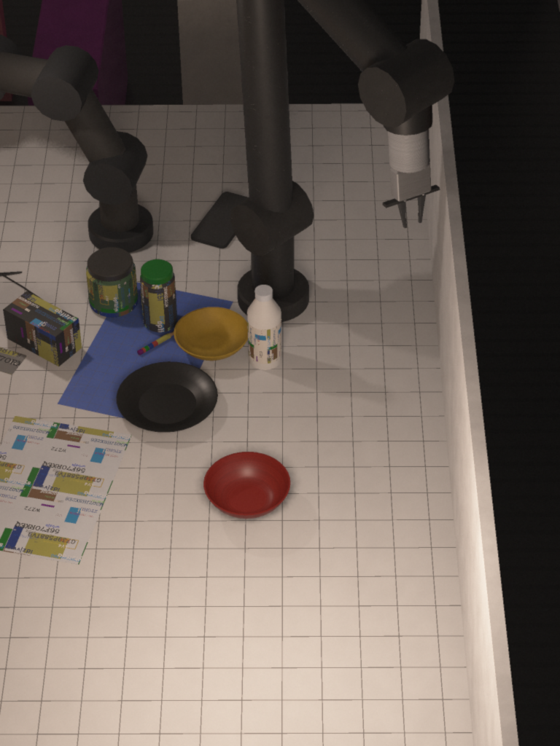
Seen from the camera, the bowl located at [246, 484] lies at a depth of 3.08 m.
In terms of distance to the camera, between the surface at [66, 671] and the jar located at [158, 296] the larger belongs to the jar located at [158, 296].
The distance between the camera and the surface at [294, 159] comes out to 3.73 m.
